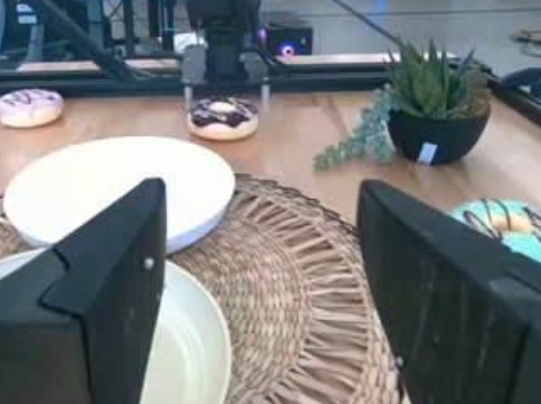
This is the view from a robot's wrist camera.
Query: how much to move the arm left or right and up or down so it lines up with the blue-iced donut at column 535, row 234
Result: 22.5 centimeters to the right; 15.5 centimeters down
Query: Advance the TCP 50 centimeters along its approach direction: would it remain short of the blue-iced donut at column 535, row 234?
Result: No
